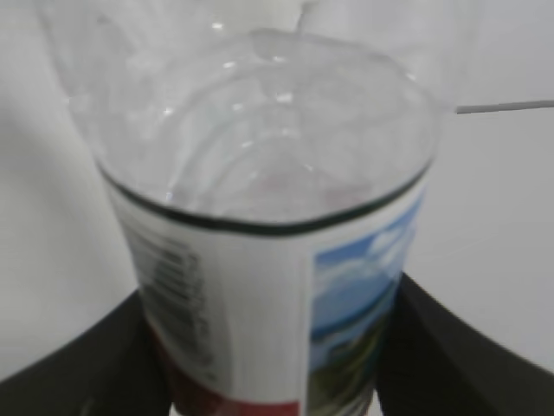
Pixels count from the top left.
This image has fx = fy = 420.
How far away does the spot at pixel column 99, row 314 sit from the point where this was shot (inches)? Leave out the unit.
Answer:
9.9
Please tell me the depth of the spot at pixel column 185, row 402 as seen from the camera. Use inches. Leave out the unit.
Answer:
3.2
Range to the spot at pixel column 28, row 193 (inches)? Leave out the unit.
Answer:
8.5
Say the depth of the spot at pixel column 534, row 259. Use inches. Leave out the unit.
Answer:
10.9
